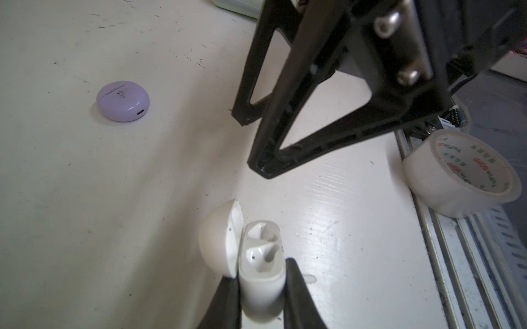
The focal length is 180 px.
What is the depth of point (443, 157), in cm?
26.0
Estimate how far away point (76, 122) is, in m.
0.20
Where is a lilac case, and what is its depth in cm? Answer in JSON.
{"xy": [123, 101], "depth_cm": 19.7}
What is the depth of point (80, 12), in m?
0.30
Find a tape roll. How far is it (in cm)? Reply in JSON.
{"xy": [427, 181], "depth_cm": 21.7}
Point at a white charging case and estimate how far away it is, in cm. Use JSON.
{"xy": [261, 273], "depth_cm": 7.3}
